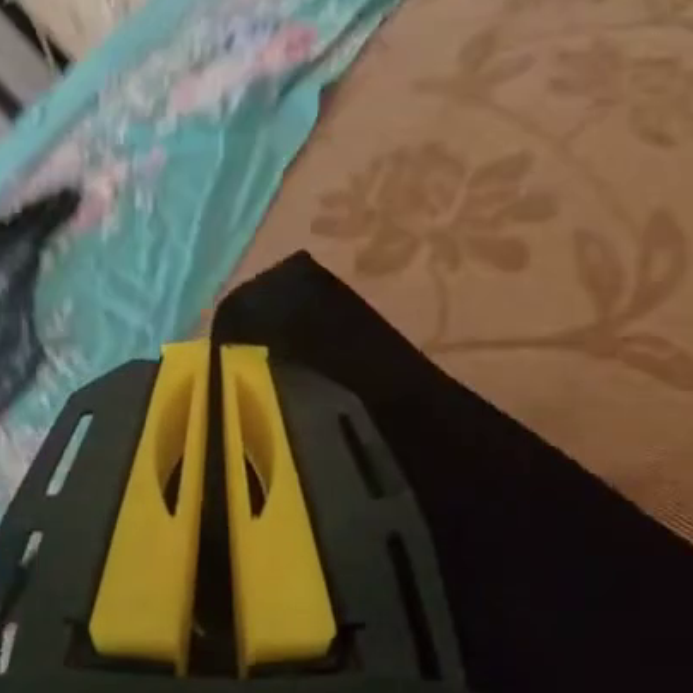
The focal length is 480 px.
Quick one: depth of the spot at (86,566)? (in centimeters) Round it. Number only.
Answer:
6
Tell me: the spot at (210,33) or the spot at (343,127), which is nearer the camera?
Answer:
spot at (343,127)
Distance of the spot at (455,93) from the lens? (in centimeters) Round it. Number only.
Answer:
44
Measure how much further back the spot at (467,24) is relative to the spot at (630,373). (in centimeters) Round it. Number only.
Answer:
24
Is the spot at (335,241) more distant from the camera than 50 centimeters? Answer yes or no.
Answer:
no
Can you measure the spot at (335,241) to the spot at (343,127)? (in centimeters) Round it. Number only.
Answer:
15
